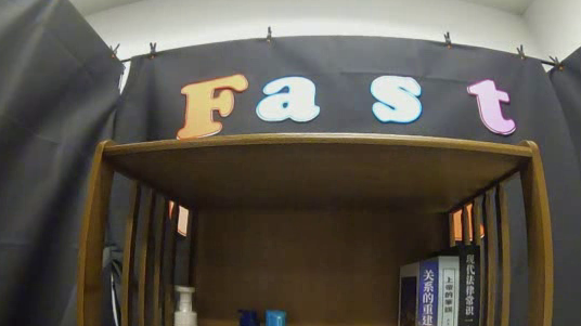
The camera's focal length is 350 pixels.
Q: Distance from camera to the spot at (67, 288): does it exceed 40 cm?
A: yes
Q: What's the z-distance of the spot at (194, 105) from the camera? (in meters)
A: 1.596 m
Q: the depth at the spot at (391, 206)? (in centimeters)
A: 69.6 cm
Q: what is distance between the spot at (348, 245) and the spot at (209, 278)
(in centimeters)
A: 31.6 cm
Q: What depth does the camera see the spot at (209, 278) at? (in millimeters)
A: 725 mm
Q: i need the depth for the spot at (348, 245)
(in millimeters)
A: 723 mm
